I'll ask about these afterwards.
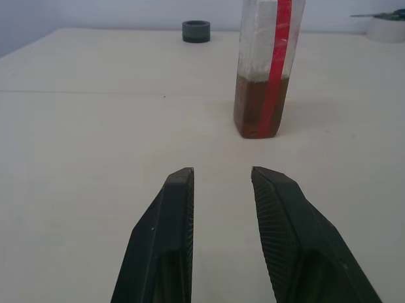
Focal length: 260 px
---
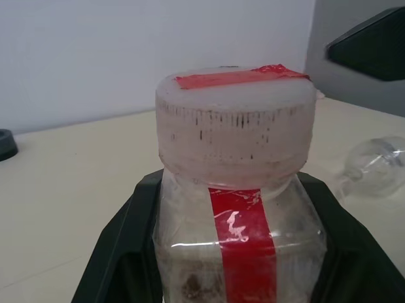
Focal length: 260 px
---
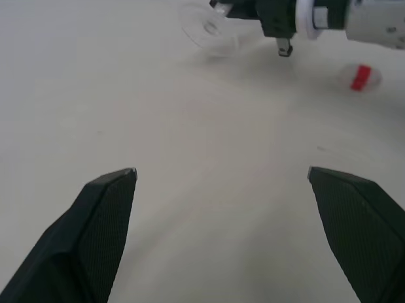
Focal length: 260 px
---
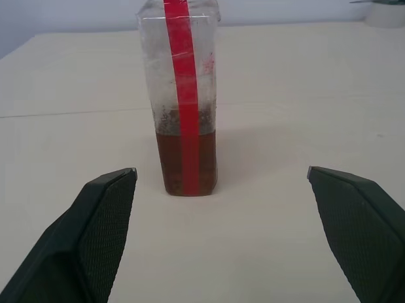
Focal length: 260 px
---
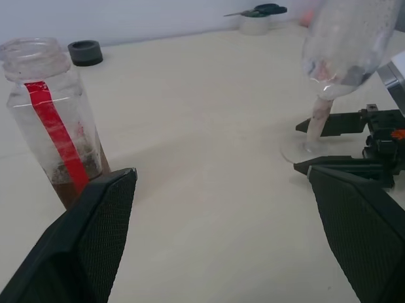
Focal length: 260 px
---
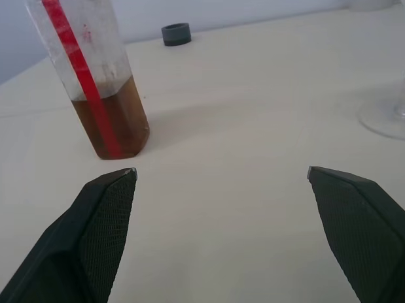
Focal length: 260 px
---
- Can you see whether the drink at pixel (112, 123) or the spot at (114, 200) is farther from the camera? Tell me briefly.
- The drink at pixel (112, 123) is farther.
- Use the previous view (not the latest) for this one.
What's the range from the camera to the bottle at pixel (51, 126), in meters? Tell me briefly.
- Estimated at 0.172 m.
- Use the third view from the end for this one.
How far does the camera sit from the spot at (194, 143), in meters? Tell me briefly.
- 0.173 m.
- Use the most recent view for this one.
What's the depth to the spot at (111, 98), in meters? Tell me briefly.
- It's about 0.201 m away.
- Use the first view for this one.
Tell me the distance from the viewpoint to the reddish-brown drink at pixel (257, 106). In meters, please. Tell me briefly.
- The camera is 0.245 m from the reddish-brown drink at pixel (257, 106).
